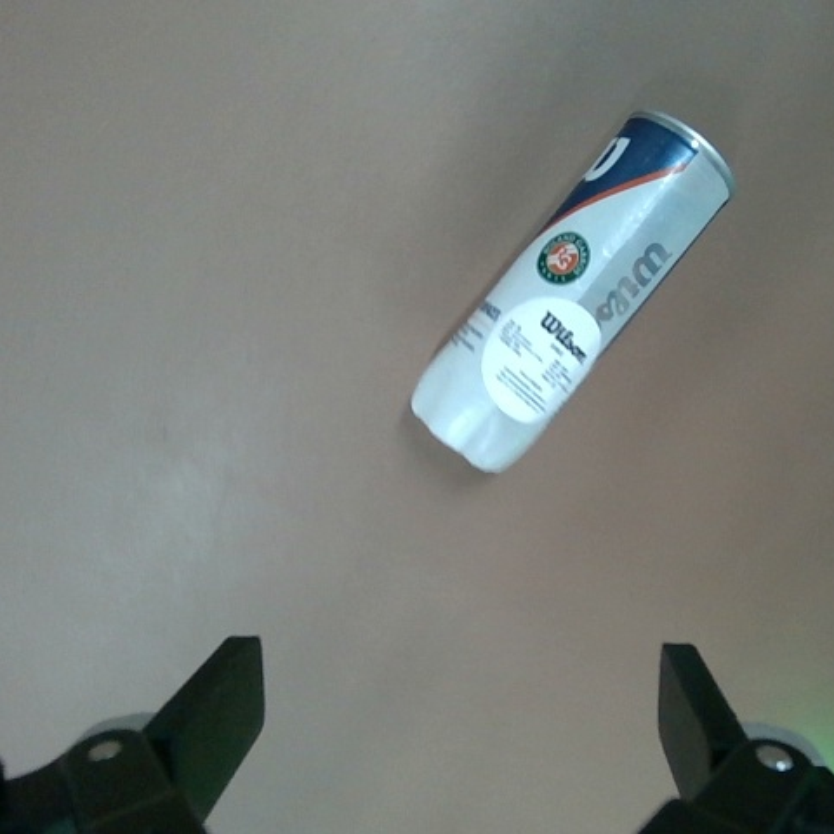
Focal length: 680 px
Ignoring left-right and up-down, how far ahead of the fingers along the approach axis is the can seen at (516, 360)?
8.1 in
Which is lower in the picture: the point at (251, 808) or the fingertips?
the point at (251, 808)
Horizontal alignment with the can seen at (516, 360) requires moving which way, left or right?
right
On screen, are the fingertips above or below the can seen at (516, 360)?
below
